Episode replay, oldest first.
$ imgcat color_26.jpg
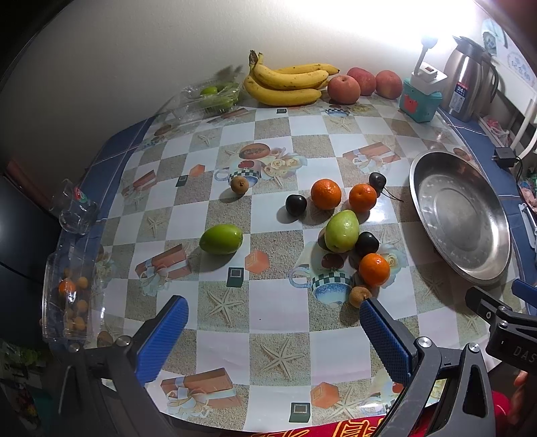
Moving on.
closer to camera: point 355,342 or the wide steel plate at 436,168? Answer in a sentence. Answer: Comparing point 355,342 and the wide steel plate at 436,168, the smaller distance from the camera belongs to point 355,342.
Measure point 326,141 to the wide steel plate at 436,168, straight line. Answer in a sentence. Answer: As the crow flies, point 326,141 to the wide steel plate at 436,168 is 20.4 cm.
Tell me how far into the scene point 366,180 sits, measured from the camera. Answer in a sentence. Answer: Seen from the camera, point 366,180 lies at a depth of 27.3 cm.
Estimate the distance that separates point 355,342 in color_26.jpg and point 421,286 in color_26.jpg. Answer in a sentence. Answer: The distance separating point 355,342 in color_26.jpg and point 421,286 in color_26.jpg is roughly 10.9 cm.
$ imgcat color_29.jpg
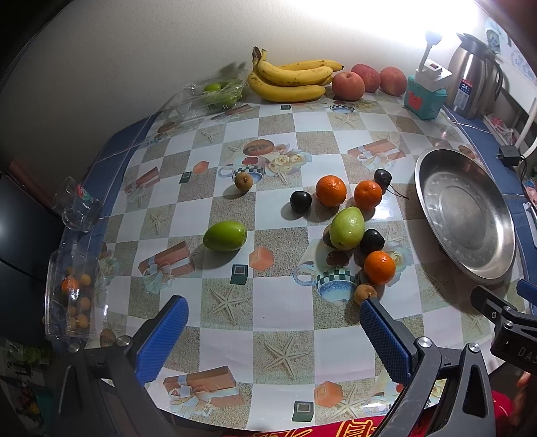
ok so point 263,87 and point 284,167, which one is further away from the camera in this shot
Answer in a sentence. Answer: Between point 263,87 and point 284,167, the greater distance from the camera belongs to point 263,87.
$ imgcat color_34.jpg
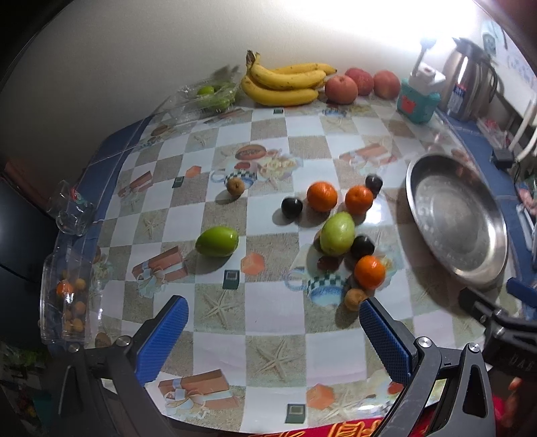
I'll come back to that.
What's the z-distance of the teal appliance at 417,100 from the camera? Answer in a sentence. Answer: The teal appliance at 417,100 sits 27.5 cm from the camera.
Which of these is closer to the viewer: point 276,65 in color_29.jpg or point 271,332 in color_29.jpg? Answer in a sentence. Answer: Between point 276,65 in color_29.jpg and point 271,332 in color_29.jpg, the one that comes first in depth is point 271,332 in color_29.jpg.
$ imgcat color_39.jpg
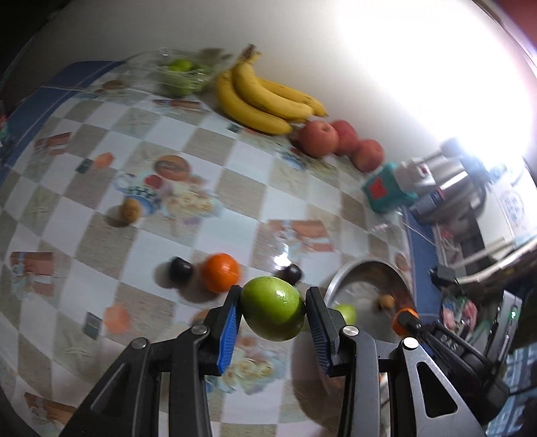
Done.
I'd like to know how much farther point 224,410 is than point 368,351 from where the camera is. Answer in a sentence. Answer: Measured from the camera, point 224,410 sits behind point 368,351 by 9.4 cm.
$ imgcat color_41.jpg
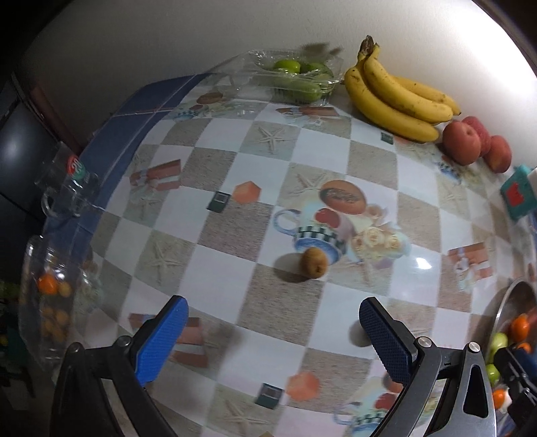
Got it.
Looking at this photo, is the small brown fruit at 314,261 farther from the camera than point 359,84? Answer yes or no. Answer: No
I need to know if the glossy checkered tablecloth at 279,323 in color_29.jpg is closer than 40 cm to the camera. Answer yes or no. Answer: Yes
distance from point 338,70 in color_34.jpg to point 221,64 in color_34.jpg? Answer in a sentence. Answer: Between point 338,70 in color_34.jpg and point 221,64 in color_34.jpg, the distance is 30.0 cm.
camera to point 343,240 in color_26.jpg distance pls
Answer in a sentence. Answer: Point 343,240 in color_26.jpg sits 20.8 cm from the camera.
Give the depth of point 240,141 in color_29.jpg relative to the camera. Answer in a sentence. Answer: The distance from the camera to point 240,141 in color_29.jpg is 33.6 cm.
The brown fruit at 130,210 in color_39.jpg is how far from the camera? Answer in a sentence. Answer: The camera sees the brown fruit at 130,210 in color_39.jpg at a depth of 17.4 cm.
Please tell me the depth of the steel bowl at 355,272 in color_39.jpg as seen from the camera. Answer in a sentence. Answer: Measured from the camera, the steel bowl at 355,272 in color_39.jpg is 27.4 cm away.
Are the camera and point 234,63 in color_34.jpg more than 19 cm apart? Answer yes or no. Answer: Yes
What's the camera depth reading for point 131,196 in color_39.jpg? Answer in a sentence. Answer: Point 131,196 in color_39.jpg lies at roughly 19.8 cm from the camera.
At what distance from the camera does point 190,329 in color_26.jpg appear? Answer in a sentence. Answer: Point 190,329 in color_26.jpg is at a depth of 21.9 cm.
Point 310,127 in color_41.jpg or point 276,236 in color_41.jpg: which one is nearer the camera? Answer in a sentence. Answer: Depth-wise, of point 310,127 in color_41.jpg and point 276,236 in color_41.jpg, the nearer is point 276,236 in color_41.jpg.
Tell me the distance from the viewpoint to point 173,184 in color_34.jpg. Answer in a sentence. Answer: Judging by eye, point 173,184 in color_34.jpg is 32.1 cm from the camera.
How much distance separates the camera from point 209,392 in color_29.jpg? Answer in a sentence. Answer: Point 209,392 in color_29.jpg has a depth from the camera of 18.0 cm.
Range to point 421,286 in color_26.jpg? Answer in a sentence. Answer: The distance between the camera and point 421,286 in color_26.jpg comes out to 19.9 cm.
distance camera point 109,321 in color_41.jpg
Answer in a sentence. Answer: Along the camera's viewing axis, point 109,321 in color_41.jpg is 17.4 cm out.
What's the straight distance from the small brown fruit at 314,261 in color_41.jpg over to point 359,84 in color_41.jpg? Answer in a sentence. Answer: Going straight from the small brown fruit at 314,261 in color_41.jpg to point 359,84 in color_41.jpg covers 26.3 cm.
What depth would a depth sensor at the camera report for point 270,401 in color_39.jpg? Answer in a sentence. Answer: The camera sees point 270,401 in color_39.jpg at a depth of 17.6 cm.
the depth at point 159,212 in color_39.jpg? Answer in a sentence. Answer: The camera sees point 159,212 in color_39.jpg at a depth of 20.8 cm.
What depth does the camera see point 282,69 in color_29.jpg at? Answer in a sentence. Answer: The camera is separated from point 282,69 in color_29.jpg by 34.2 cm.
